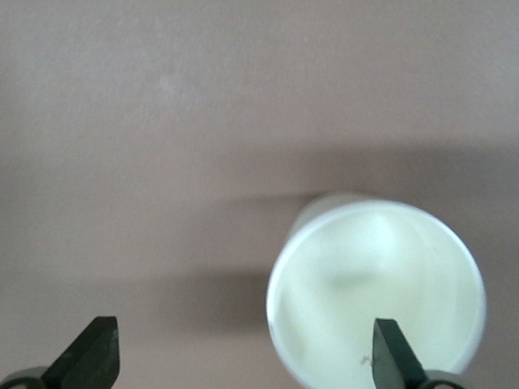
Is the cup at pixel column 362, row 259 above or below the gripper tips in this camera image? above
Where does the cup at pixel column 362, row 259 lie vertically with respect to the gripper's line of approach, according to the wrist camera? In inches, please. up 0.5
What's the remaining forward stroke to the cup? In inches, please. 2.7
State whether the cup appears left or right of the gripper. right
